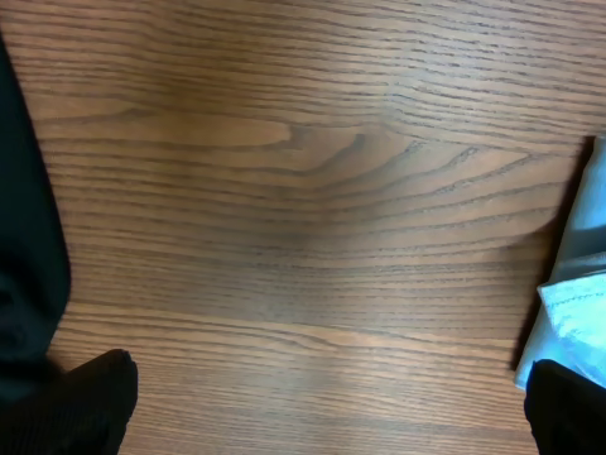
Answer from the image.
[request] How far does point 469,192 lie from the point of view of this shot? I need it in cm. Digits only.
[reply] 22.4
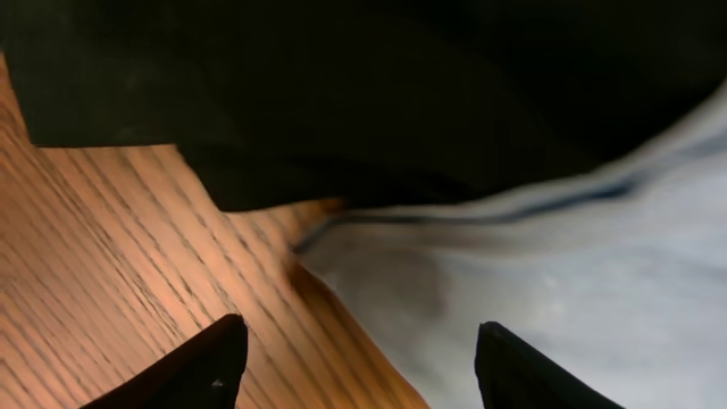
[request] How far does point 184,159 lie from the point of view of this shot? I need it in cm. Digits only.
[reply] 9.9
